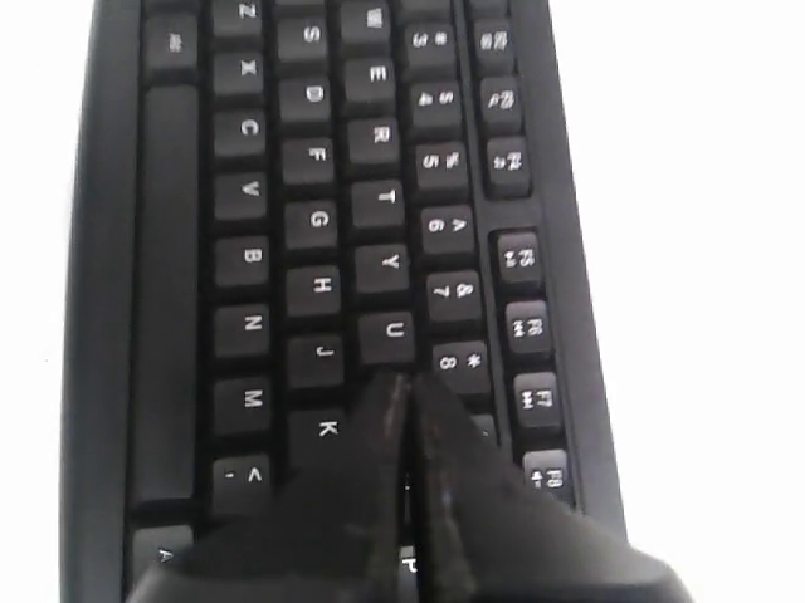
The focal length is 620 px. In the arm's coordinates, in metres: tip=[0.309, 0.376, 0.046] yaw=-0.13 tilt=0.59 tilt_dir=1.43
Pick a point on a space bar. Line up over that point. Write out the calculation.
Space bar: at (164, 401)
Where the gripper would land: (402, 443)
Gap right in the picture ~ -0.062 m
Gap up in the picture ~ 0.010 m
Picture right, in the arm's axes = (cos(yaw), sin(yaw)) = (cos(-0.13), sin(-0.13)) = (0.992, -0.130)
Picture up, in the arm's axes = (-sin(yaw), cos(yaw)) = (0.130, 0.992)
Move = gap right * picture right + gap up * picture up = -0.062 * (0.992, -0.130) + 0.010 * (0.130, 0.992) = (-0.060, 0.018) m
New position = tip + move = (0.309, 0.376) + (-0.060, 0.018) = (0.249, 0.394) m
Length of the move = sqrt((-0.060)**2 + 0.018**2) = 0.063 m
Already lined up (within 0.02 m)? 0.063 >= 0.02, so no
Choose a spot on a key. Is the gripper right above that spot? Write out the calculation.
Key: at (242, 478)
Where the gripper would land: (402, 443)
Gap right in the picture ~ -0.039 m
Gap up in the picture ~ -0.008 m
Picture right, in the arm's axes = (cos(yaw), sin(yaw)) = (cos(-0.13), sin(-0.13)) = (0.992, -0.130)
Picture up, in the arm's axes = (-sin(yaw), cos(yaw)) = (0.130, 0.992)
Move = gap right * picture right + gap up * picture up = -0.039 * (0.992, -0.130) + (-0.008) * (0.130, 0.992) = (-0.040, -0.003) m
New position = tip + move = (0.309, 0.376) + (-0.040, -0.003) = (0.269, 0.373) m
Length of the move = sqrt((-0.040)**2 + (-0.003)**2) = 0.040 m
Lined up (within 0.02 m)? 0.040 >= 0.02, so no
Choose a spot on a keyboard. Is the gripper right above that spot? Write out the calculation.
Keyboard: at (325, 200)
Where the gripper would land: (402, 443)
Gap right in the picture ~ -0.023 m
Gap up in the picture ~ 0.066 m
Picture right, in the arm's axes = (cos(yaw), sin(yaw)) = (cos(-0.13), sin(-0.13)) = (0.992, -0.130)
Picture up, in the arm's axes = (-sin(yaw), cos(yaw)) = (0.130, 0.992)
Move = gap right * picture right + gap up * picture up = -0.023 * (0.992, -0.130) + 0.066 * (0.130, 0.992) = (-0.014, 0.068) m
New position = tip + move = (0.309, 0.376) + (-0.014, 0.068) = (0.295, 0.444) m
Length of the move = sqrt((-0.014)**2 + 0.068**2) = 0.069 m
Lined up (within 0.02 m)? 0.069 >= 0.02, so no
